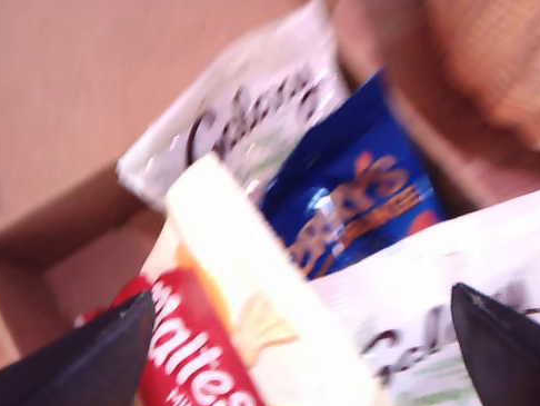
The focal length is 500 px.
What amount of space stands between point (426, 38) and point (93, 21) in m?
0.207

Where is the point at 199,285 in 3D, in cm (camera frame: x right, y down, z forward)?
(-2.6, 3.0, 18.4)

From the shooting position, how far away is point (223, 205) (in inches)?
6.74

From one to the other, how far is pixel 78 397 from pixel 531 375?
86 mm

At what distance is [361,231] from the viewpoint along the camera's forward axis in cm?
22.5

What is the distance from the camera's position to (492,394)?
0.110 meters

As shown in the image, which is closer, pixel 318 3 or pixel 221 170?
pixel 221 170

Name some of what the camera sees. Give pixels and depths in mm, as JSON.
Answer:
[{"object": "blue pouch", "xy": [355, 192], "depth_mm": 223}]

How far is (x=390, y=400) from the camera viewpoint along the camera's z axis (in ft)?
0.542

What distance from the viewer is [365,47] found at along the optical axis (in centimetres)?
32.5

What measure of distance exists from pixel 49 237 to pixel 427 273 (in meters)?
0.178

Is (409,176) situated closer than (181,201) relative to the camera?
No

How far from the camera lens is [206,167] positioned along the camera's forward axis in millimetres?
174

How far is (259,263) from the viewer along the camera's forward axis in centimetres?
16.7

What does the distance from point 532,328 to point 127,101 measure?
189mm

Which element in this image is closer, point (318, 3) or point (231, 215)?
point (231, 215)

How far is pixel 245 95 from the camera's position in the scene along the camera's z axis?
9.28 inches

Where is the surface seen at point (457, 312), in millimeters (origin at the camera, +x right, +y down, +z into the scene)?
(48, 28, 128)
